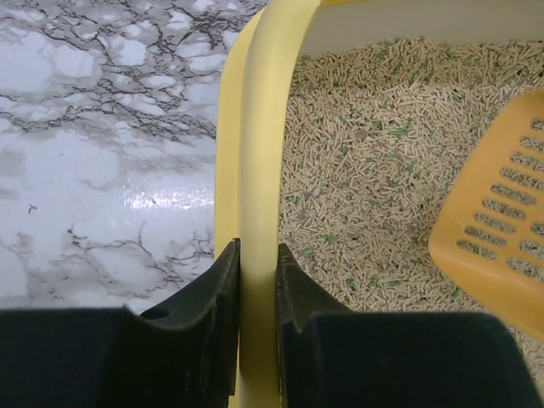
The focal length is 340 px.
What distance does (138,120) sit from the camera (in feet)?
0.852

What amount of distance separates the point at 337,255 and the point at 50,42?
0.902ft

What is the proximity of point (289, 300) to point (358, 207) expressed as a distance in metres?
0.171

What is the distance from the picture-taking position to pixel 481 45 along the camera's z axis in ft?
0.768

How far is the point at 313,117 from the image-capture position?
0.234m

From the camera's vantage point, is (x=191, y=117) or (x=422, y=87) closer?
(x=422, y=87)

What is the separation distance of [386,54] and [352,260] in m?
0.148

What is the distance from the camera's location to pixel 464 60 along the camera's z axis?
0.775 feet

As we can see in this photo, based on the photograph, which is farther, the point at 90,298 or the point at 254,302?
the point at 90,298

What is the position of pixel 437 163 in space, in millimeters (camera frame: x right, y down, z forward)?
(120, -30, 242)

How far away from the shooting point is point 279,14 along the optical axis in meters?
0.108

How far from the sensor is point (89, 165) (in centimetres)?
25.6

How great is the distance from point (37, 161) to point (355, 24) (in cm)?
25.1

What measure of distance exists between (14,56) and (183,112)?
137mm

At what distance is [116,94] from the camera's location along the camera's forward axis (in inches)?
10.25

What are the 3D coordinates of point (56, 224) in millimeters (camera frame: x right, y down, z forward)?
(-163, 15, 252)

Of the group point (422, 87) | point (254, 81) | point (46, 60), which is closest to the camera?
point (254, 81)

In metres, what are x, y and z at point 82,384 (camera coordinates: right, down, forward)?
(-0.017, 0.016, 0.030)

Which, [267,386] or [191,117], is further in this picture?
[191,117]

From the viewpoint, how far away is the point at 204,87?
26.3 cm

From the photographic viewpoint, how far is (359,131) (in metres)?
0.238

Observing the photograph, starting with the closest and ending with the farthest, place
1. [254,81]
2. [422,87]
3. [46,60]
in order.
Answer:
[254,81] → [422,87] → [46,60]

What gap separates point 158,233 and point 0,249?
0.118 metres
